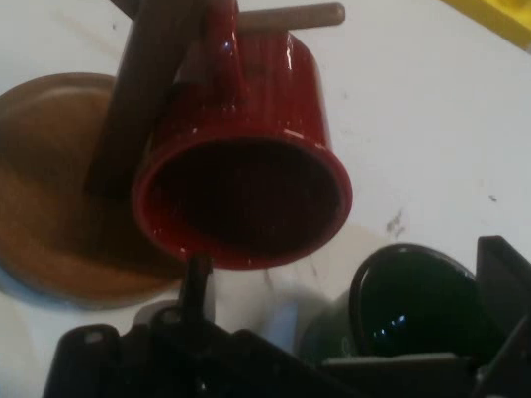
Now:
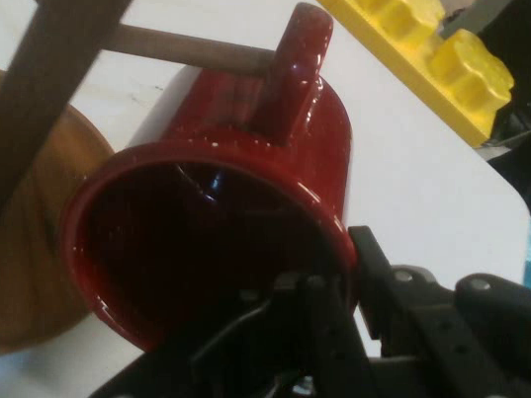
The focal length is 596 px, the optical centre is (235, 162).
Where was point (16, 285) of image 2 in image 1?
[153, 243]
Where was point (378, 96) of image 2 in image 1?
[419, 19]
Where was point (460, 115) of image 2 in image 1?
[505, 16]
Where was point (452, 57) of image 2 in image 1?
out of view
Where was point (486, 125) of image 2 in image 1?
out of view
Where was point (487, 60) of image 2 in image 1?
out of view
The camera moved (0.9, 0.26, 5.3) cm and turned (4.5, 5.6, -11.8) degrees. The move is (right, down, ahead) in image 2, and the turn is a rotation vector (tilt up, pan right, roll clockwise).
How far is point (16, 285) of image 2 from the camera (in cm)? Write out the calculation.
Same point in image 1: (153, 243)
Lens distortion: small
With the camera's turn undone = (153, 243) rotated by (-4.5, -5.6, 11.8) degrees = (71, 268)
Parallax in x = 71 − 16 = 55 px
Pixels from centre = 71 − 235 = -164 px
Depth = (focal length × move right − pixels from centre × move ahead) ÷ parallax = (596 × 0.9 − (-164) × 5.3) ÷ 55 = (536.4 − (-869.2)) ÷ 55 = 1405.6 ÷ 55 = 25.6 cm
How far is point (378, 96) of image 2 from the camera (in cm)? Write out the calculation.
Same point in image 1: (419, 19)
Lens distortion: small
With the camera's turn undone = (419, 19) rotated by (-4.5, -5.6, 11.8) degrees = (375, 103)
Parallax in y = 103 − 96 = 7 px, too small to triangulate
Estimated depth ≈ 55.9 cm
